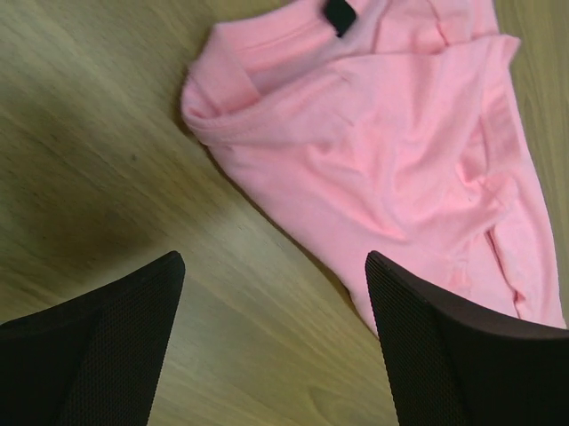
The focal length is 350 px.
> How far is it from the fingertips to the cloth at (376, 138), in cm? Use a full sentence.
The gap between the jaw tips and the cloth at (376, 138) is about 11.1cm.
